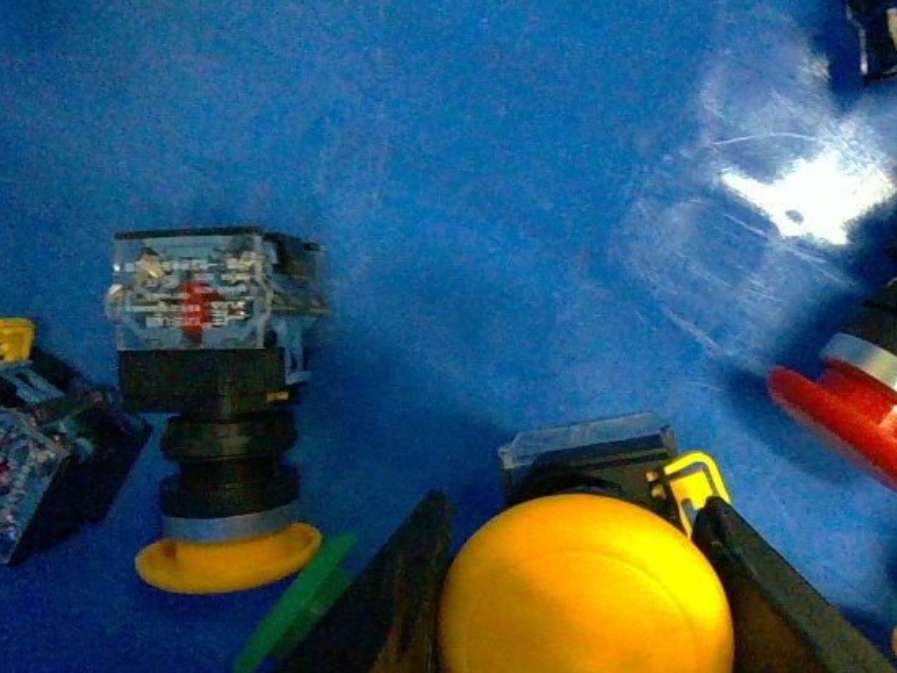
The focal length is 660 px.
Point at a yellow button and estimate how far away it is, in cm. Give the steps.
Position in the image: (583, 631)
Opposite edges: (439, 623), (732, 623)
Size in the image = 732 - 439 = 293 px
Physical size ≈ 3.6 cm
Distance = focal length * physical size / size in the image = 660 * 3.6 / 293 = 8.1 cm
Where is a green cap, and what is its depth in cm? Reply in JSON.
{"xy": [293, 608], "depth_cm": 14.4}
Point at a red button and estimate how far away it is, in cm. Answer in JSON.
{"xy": [866, 434], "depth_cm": 11.0}
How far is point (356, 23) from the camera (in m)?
0.15
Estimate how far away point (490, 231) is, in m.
0.15
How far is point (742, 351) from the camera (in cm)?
14.4
